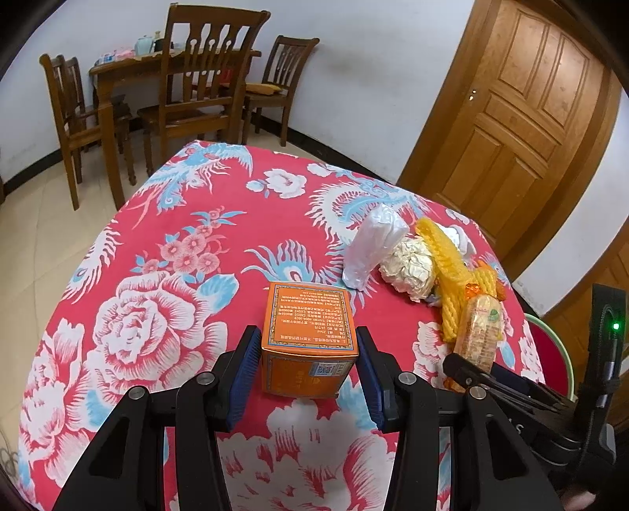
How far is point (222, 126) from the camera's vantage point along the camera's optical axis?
917mm

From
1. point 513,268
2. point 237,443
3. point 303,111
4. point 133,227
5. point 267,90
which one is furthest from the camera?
point 303,111

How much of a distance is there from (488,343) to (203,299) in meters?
0.243

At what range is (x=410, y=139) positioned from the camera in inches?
47.66

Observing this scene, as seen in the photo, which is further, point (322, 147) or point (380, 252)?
point (322, 147)

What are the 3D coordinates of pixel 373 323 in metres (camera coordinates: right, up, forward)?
(0.054, -0.046, 0.196)

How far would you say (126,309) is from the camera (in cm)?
14.4

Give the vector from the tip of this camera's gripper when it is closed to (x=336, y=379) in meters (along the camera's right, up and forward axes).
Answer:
(0.014, -0.021, -0.017)

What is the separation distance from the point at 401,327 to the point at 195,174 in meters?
0.297

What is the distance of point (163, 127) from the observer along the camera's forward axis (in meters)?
0.718

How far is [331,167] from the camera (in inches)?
14.69

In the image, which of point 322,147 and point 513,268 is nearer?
point 513,268

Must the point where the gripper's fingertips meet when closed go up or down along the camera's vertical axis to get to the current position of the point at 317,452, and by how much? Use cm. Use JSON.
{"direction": "down", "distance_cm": 7.9}

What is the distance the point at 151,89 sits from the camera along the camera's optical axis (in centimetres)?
133.7

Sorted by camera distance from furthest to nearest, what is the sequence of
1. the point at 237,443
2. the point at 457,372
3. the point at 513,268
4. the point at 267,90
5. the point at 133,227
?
the point at 267,90 > the point at 513,268 > the point at 133,227 > the point at 457,372 > the point at 237,443

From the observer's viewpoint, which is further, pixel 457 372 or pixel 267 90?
pixel 267 90

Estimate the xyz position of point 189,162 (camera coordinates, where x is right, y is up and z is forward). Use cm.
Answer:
(-16.8, 15.0, 28.8)

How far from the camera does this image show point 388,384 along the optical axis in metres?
0.073

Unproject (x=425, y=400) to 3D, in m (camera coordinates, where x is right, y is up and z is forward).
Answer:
(0.036, -0.041, 0.061)

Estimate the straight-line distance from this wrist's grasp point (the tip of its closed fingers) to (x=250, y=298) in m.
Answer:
0.070

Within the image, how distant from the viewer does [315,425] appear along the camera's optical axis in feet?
0.434

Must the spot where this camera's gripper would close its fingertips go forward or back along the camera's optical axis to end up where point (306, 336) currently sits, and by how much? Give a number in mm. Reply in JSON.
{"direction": "back", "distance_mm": 23}

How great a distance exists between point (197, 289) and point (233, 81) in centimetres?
106.7

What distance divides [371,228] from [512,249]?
1636mm

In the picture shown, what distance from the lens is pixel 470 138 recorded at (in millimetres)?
1090

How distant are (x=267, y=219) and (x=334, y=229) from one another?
74 millimetres

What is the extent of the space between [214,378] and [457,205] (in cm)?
171.3
